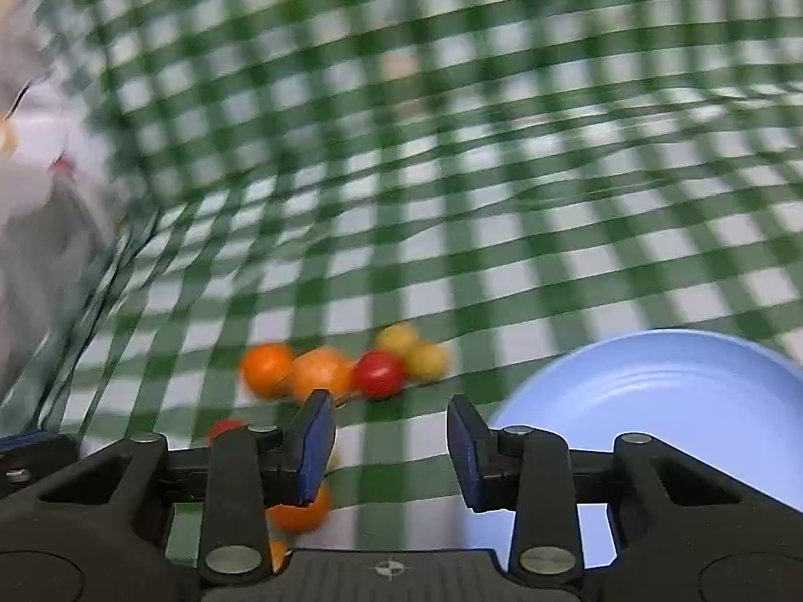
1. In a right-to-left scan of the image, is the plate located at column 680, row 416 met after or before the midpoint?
before
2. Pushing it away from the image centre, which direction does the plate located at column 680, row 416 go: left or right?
right
